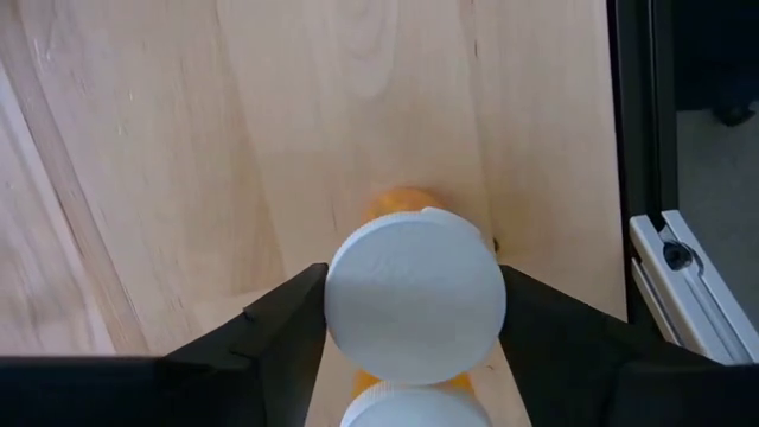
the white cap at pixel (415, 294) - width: 4.1 cm
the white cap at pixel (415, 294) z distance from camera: 8.8 cm
